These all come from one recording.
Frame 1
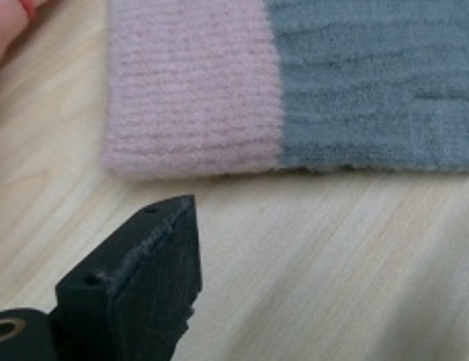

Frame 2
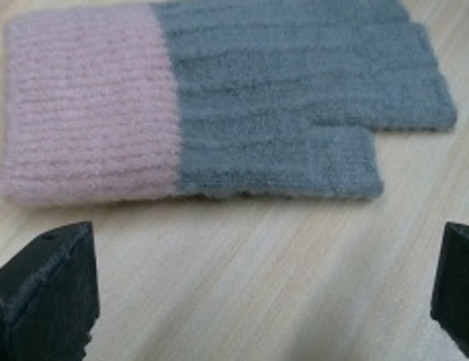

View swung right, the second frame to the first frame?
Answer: no
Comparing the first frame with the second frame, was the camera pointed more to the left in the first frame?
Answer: yes
